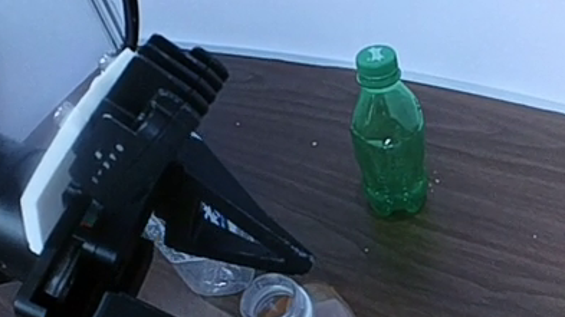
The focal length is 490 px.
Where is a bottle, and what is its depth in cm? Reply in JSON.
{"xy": [387, 128], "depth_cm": 36.3}
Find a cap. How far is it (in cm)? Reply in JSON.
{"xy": [377, 62], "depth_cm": 33.0}
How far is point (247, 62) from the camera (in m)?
0.658
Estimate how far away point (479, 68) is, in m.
0.541
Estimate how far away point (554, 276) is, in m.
0.381
